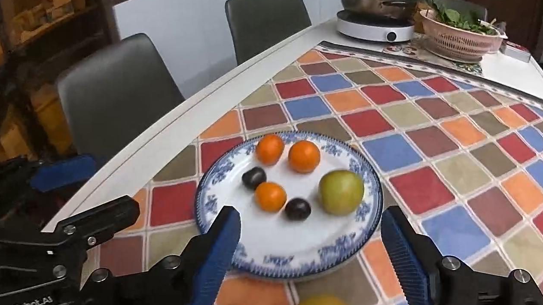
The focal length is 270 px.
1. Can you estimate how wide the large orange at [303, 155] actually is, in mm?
Somewhere near 38 mm.
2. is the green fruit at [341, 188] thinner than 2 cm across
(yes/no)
no
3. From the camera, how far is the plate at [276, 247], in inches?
9.9 in from the camera.
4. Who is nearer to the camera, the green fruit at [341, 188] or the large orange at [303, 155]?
It's the green fruit.
